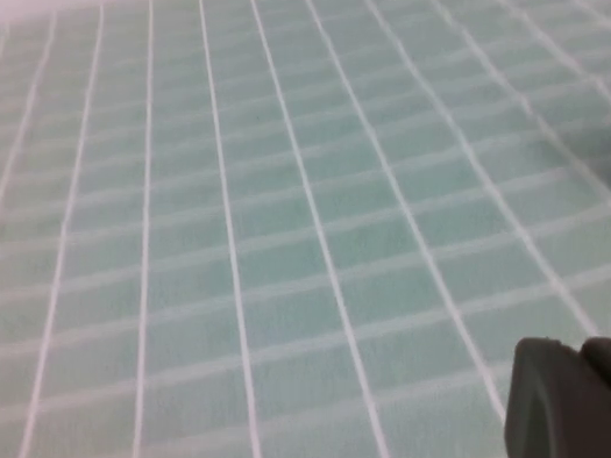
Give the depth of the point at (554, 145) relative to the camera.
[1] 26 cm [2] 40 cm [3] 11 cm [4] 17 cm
2
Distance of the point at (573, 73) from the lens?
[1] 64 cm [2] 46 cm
2
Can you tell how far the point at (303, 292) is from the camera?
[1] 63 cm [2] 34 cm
2
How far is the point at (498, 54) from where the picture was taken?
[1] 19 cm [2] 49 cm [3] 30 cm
2
